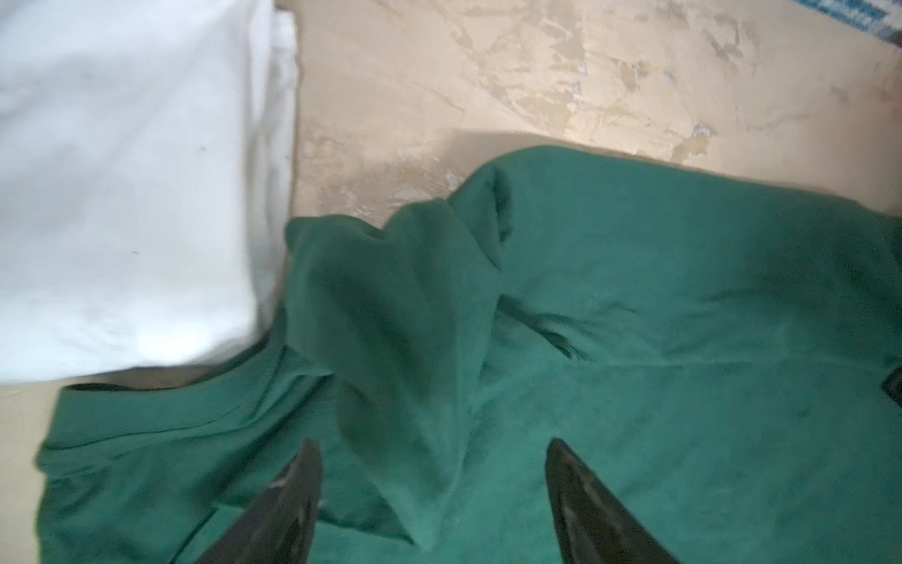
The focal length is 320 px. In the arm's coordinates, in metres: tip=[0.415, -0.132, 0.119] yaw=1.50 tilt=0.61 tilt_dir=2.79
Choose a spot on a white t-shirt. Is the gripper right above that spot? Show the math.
White t-shirt: pixel (122, 186)
Where the gripper would land: (399, 384)
Error right in the picture ≈ -0.126 m
Error up in the picture ≈ 0.092 m
Picture right, in the arm's axes = (cos(yaw), sin(yaw)) = (cos(1.50), sin(1.50)) = (0.071, 0.997)
Picture up, in the arm's axes = (-sin(yaw), cos(yaw)) = (-0.997, 0.071)
Move = error right × picture right + error up × picture up = -0.126 × (0.071, 0.997) + 0.092 × (-0.997, 0.071) = (-0.101, -0.119) m
Target = tip + move = (0.415, -0.132) + (-0.101, -0.119) = (0.314, -0.251) m
Distance to move = √((-0.101)² + (-0.119)²) = 0.156 m
Lined up (within 0.02 m)? 0.156 ≥ 0.02, so no
